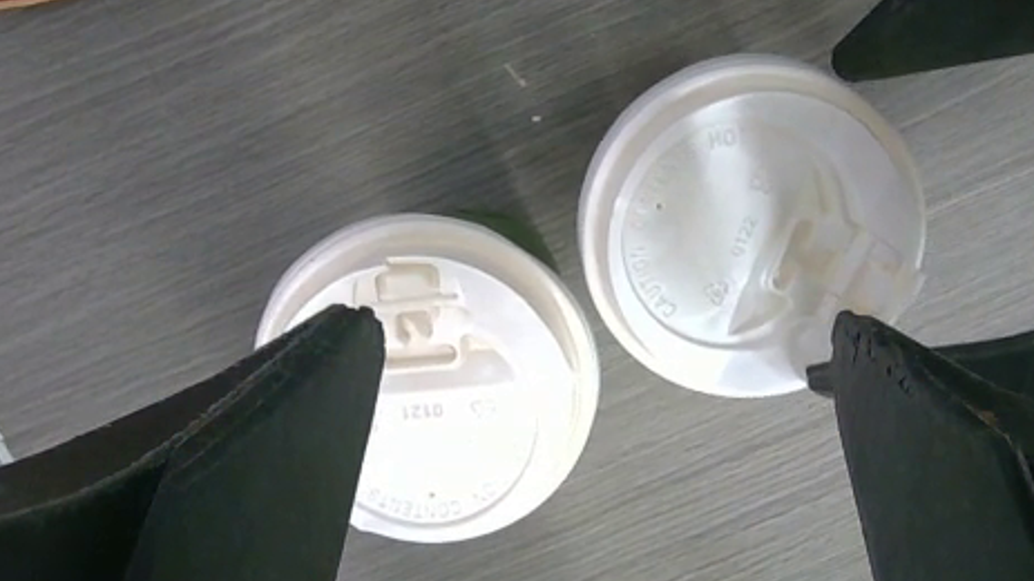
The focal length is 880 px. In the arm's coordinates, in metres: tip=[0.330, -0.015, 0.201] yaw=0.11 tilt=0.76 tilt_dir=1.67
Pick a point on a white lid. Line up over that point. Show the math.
White lid: pixel (751, 199)
Spot straight below the gripper: (602, 254)
Offset right in the image ≈ 0.038 m
Offset up in the image ≈ 0.013 m
Image right, in the arm's axes = (cos(yaw), sin(yaw)) = (cos(0.11), sin(0.11)) = (0.994, 0.110)
Image up, in the arm's axes = (-sin(yaw), cos(yaw)) = (-0.110, 0.994)
Move = offset right × image right + offset up × image up = 0.038 × (0.994, 0.110) + 0.013 × (-0.110, 0.994) = (0.036, 0.017) m
New position = tip + move = (0.330, -0.015) + (0.036, 0.017) = (0.366, 0.002) m
Distance to move = √(0.036² + 0.017²) = 0.040 m
Lined up before the move (within 0.02 m)? 0.040 ≥ 0.02, so no
